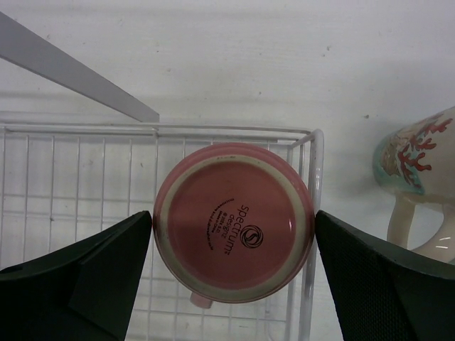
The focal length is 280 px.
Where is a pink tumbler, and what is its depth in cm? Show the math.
Position in the image: (233, 219)
Edges: (153, 223), (314, 223)
Apparent span = 314 − 153 = 161 px
Physical span ≈ 8.4 cm
Distance from the camera = focal length × physical span / apparent span = 280 × 8.4 / 161 = 14.6 cm
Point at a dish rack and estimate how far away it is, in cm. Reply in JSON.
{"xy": [71, 129], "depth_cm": 31.3}
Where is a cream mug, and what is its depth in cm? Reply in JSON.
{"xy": [419, 170], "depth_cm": 20.1}
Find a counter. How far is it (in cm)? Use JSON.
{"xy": [213, 57], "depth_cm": 30.0}
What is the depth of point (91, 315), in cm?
8.6
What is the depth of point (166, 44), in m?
0.302
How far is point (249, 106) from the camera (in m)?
0.299
